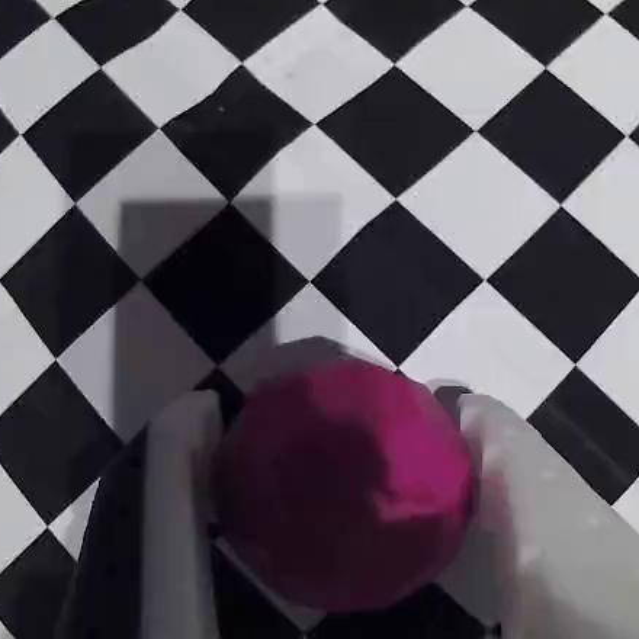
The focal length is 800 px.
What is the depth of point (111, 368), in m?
0.125
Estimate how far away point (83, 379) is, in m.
0.124
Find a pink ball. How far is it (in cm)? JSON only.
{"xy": [344, 482], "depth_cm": 9.6}
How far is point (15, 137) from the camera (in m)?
0.138
